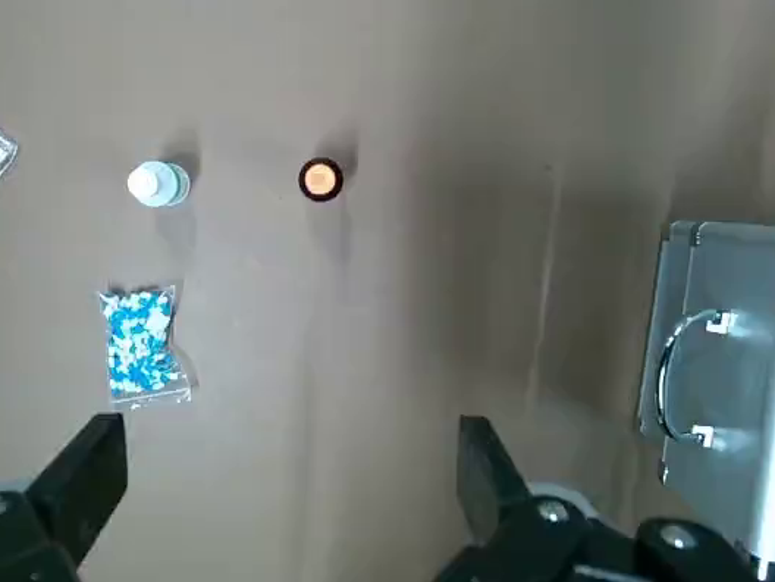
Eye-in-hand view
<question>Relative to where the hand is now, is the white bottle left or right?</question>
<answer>left</answer>
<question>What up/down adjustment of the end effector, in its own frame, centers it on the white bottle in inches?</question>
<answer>2.1 inches up</answer>
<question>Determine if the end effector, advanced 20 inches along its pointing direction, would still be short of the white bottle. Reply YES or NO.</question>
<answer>NO</answer>
